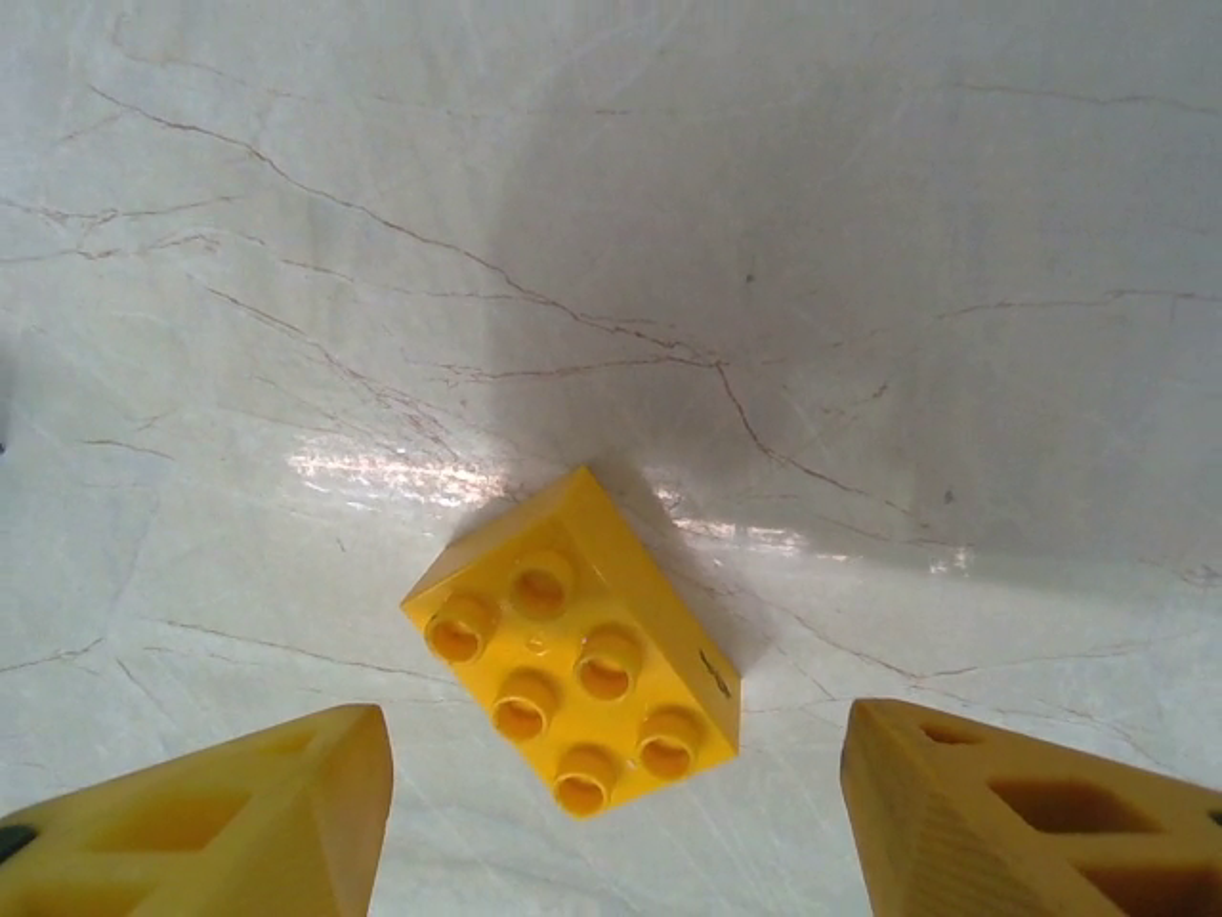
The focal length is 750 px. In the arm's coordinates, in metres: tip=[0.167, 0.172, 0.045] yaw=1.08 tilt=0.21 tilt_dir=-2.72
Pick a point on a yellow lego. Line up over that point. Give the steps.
Yellow lego: at (548, 610)
Where the gripper would land: (628, 683)
Error right in the picture: about -0.011 m
Error up in the picture: about 0.011 m
Picture right, in the arm's axes = (cos(yaw), sin(yaw)) = (cos(1.08), sin(1.08)) = (0.471, 0.882)
Picture up, in the arm's axes = (-sin(yaw), cos(yaw)) = (-0.882, 0.471)
Move = error right * picture right + error up * picture up = -0.011 * (0.471, 0.882) + 0.011 * (-0.882, 0.471) = (-0.015, -0.005) m
Target = tip + move = (0.167, 0.172) + (-0.015, -0.005) = (0.152, 0.167) m
Length of the move = sqrt((-0.015)^2 + (-0.005)^2) = 0.016 m
Already lined up (within 0.02 m)? 0.016 < 0.02, so yes
